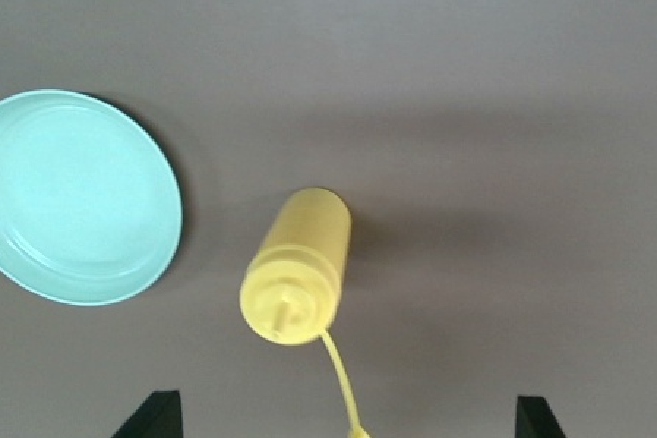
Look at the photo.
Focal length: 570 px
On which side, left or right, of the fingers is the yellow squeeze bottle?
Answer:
left
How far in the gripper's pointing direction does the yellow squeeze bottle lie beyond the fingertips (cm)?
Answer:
18.9 cm
